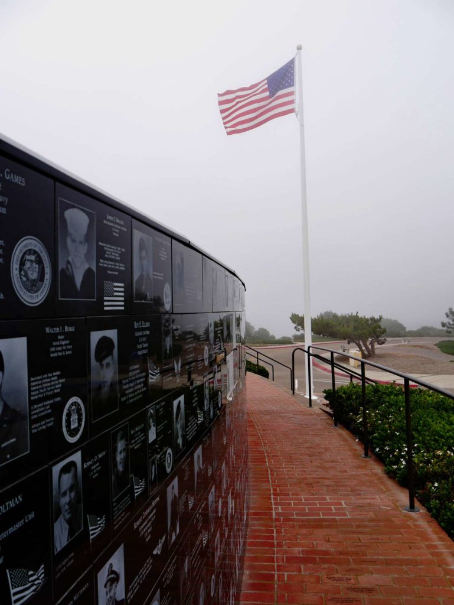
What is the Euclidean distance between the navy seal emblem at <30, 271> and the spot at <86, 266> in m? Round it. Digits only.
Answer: 0.2
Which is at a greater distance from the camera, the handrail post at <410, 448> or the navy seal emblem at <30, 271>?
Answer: handrail post
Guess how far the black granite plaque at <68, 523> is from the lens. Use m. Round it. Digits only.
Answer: 1.4
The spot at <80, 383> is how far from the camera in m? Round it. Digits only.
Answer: 1.4
